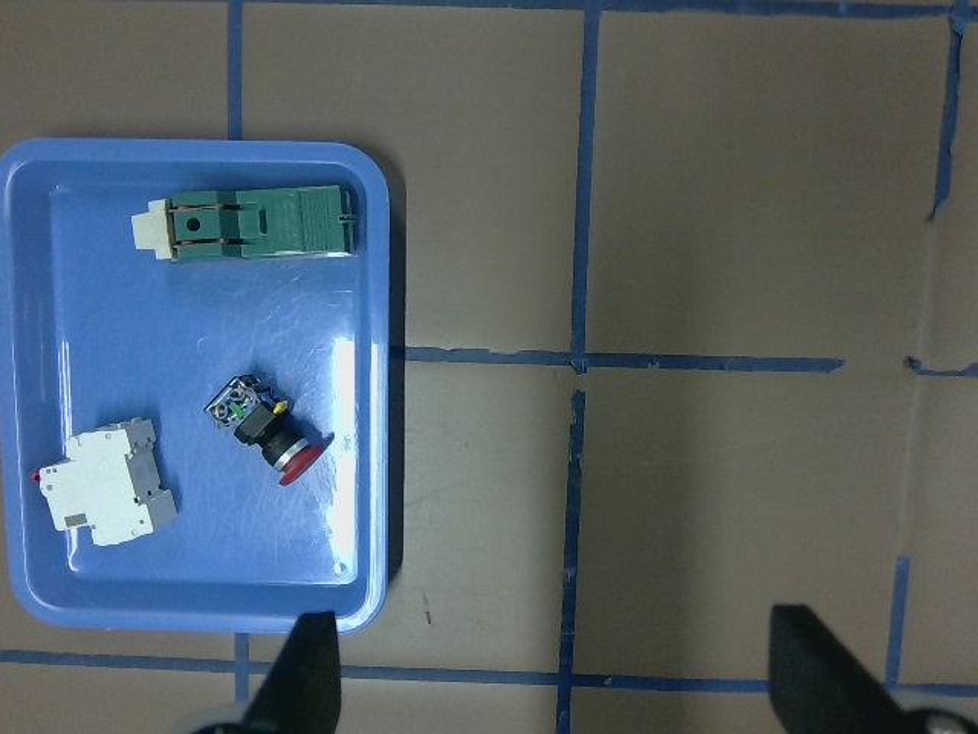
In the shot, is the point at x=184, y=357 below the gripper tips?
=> no
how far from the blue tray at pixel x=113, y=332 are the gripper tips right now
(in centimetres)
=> 44.7 centimeters
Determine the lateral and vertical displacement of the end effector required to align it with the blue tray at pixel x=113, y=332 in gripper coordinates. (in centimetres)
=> 28.2 centimeters left and 4.5 centimeters up
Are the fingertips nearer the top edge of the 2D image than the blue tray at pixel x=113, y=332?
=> no
